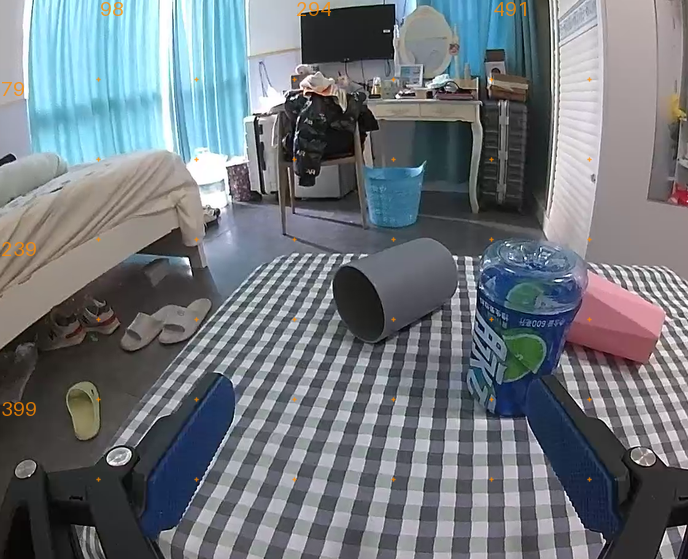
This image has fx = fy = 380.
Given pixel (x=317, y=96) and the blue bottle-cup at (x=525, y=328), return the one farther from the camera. Pixel (x=317, y=96).
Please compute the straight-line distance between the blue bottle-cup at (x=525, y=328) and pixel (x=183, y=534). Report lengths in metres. Approx. 0.23 m.
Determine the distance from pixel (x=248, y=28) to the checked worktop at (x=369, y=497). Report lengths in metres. Approx. 3.46 m.
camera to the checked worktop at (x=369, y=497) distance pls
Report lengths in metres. Approx. 0.19 m.
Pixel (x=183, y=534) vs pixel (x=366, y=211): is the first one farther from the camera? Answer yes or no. No.
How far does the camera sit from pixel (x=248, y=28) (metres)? Approx. 2.66 m.
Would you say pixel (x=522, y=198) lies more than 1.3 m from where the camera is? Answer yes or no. Yes.
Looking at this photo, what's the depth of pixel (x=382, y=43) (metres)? Approx. 2.31 m.
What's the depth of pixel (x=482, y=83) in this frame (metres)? Approx. 2.17 m.
